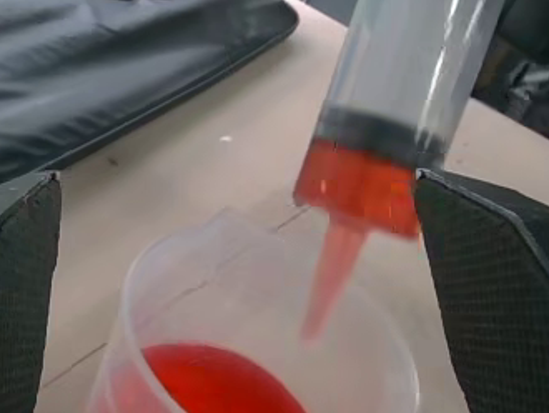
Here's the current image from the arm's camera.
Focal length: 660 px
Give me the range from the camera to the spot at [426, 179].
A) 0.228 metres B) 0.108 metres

B

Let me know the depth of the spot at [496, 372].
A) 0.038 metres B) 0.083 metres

B

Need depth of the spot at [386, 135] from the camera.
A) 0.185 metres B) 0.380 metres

A

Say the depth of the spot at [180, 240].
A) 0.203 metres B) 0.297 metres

A

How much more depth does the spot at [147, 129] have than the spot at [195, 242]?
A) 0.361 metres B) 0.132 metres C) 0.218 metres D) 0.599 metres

C

